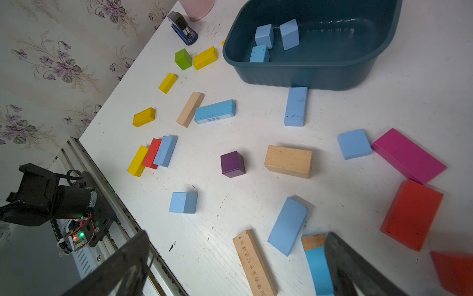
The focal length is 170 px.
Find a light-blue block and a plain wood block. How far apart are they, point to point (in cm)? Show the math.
Light-blue block: at (291, 217), depth ≈ 21.3 cm
Plain wood block: at (260, 281), depth ≈ 20.3 cm
Offset across the image ≈ 8.0 cm
Depth offset = 21.3 − 20.3 = 1.0 cm
Straight-line distance = √(offset across the image² + depth offset²) = √(8.0² + 1.0²) = 8.1 cm
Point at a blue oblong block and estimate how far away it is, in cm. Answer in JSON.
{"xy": [217, 111], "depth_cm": 32.6}
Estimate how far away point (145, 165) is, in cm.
35.0
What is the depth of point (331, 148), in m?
0.24
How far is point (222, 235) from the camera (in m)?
0.25
